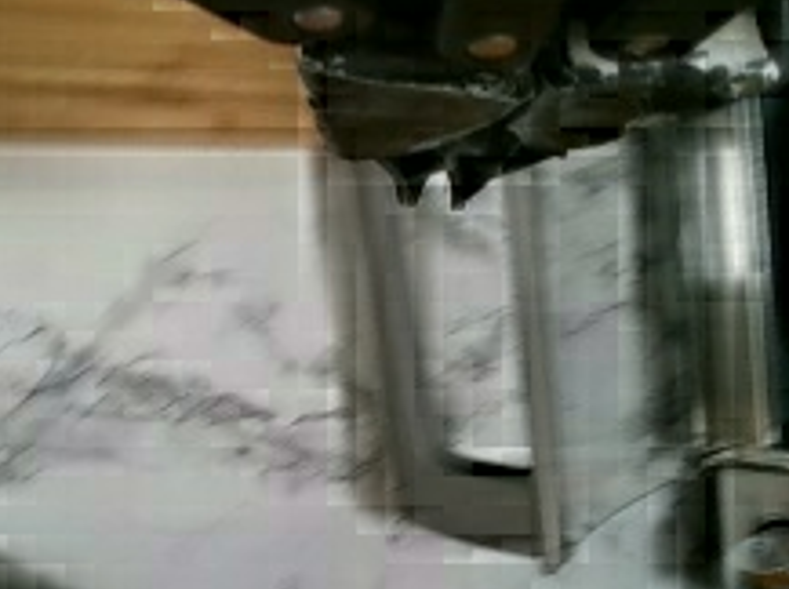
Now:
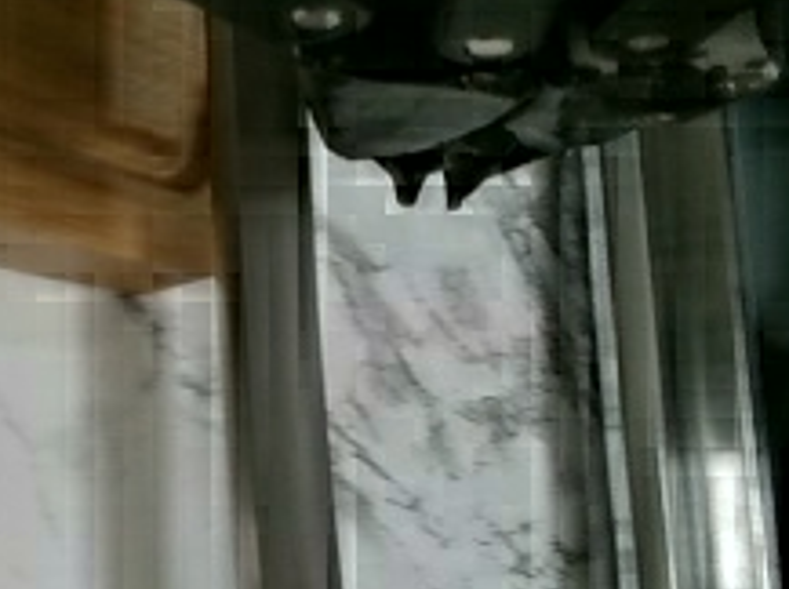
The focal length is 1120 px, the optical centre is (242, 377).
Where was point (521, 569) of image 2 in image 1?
[601, 273]
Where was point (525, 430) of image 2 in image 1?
[608, 186]
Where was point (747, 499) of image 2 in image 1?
[751, 225]
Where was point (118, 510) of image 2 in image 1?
[347, 258]
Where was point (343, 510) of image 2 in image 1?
[475, 248]
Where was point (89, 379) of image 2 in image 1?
[329, 195]
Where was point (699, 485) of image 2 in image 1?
[721, 216]
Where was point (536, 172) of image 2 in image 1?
hidden
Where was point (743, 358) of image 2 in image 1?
[755, 132]
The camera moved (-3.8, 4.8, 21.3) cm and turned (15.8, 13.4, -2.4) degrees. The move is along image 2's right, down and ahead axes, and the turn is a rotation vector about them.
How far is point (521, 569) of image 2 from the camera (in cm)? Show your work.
Match in image 1: (601, 273)
Lens distortion: small
Without the rotation = (601, 273) rotated by (-15.8, -13.4, 2.4) degrees = (327, 593)
Disparity in x = 327 − 521 = -194 px
Pixels from centre = 327 − 242 = 85 px
Depth = (focal length × move right − pixels from centre × move ahead) / disparity = (1120 × (-3.8) − 85 × 21.3) / (-194) = (-4256 − 1810.5) / (-194) = -6066.5 / (-194) = 31.3 cm
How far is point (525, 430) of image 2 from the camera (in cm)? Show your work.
Match in image 1: (608, 186)
Lens distortion: small
Without the rotation = (608, 186) rotated by (-15.8, -13.4, 2.4) degrees = (332, 509)
Disparity in x = 332 − 525 = -193 px
Pixels from centre = 332 − 242 = 90 px
Depth = (focal length × move right − pixels from centre × move ahead) / disparity = (1120 × (-3.8) − 90 × 21.3) / (-193) = (-4256 − 1917) / (-193) = -6173 / (-193) = 32.0 cm
